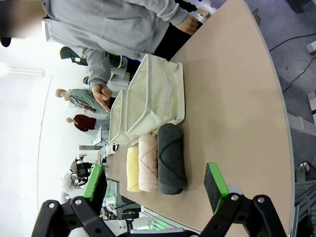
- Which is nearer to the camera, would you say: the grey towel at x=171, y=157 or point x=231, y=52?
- point x=231, y=52
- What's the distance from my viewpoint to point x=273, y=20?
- about 106.8 centimetres
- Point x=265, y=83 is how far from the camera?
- about 30.0 centimetres
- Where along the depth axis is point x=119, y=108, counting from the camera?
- about 104.9 centimetres
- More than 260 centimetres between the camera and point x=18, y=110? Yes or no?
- yes
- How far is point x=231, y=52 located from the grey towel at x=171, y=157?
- about 32.2 centimetres
